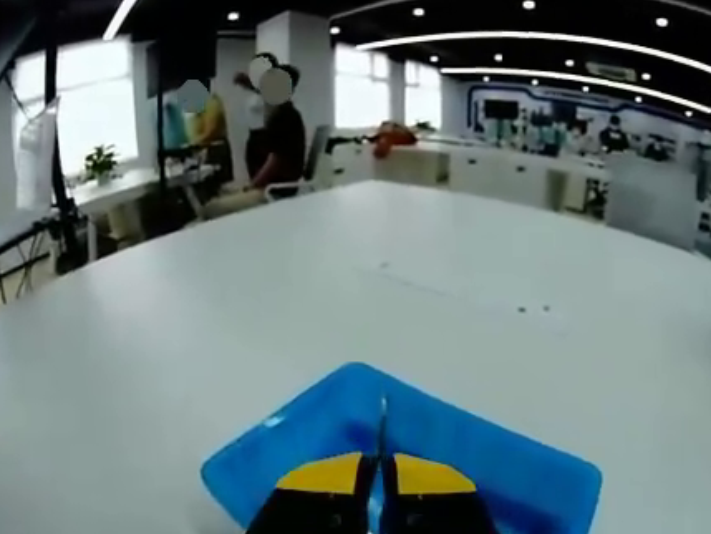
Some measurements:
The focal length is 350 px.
The estimated depth of the spot at pixel (103, 101) from the camera is 3.1 metres.
Between the spot at pixel (420, 234) and the blue container at pixel (536, 488), the one closer to the camera is the blue container at pixel (536, 488).
Between the spot at pixel (473, 87) and the spot at pixel (128, 432), the greater distance from the camera belongs to the spot at pixel (473, 87).
